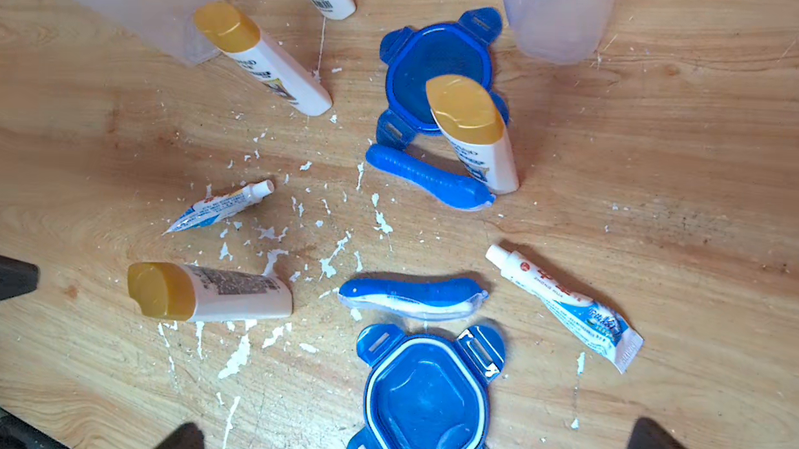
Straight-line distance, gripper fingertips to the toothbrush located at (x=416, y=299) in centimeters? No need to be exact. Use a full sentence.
From the fingertips, the distance to the toothbrush located at (x=416, y=299) comes to 20 cm.
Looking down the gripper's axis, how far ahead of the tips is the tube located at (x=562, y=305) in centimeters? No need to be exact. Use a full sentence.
Measured along the approach axis, the fingertips are short of the tube located at (x=562, y=305) by 15 cm.
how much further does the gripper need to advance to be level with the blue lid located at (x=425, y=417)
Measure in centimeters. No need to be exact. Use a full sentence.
For the fingertips to be even with the blue lid located at (x=425, y=417), the arm must advance 14 cm.
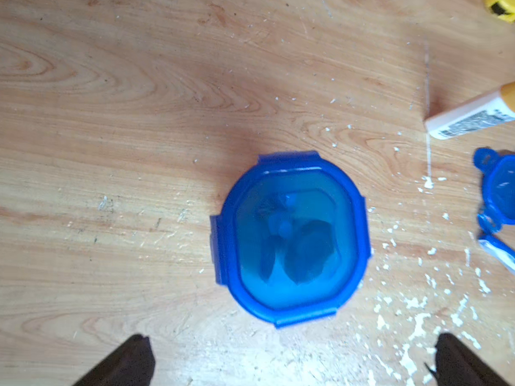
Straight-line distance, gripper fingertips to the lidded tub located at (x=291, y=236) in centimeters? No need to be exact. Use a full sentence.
From the fingertips, the distance to the lidded tub located at (x=291, y=236) comes to 6 cm.
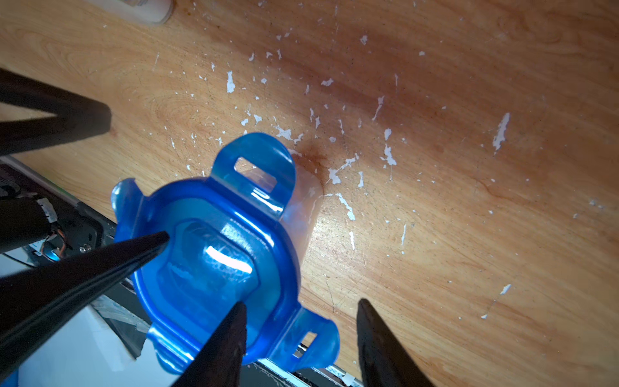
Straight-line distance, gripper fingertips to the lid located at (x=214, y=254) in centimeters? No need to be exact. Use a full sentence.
From the fingertips, the distance to the lid located at (x=214, y=254) comes to 5 cm.
